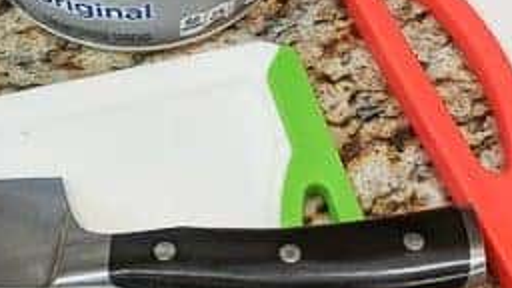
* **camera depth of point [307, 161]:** 58.6 cm.
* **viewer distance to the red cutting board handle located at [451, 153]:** 59.5 cm.
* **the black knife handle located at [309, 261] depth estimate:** 53.4 cm.
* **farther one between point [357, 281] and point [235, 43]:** Point [235, 43].
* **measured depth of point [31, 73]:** 62.3 cm.
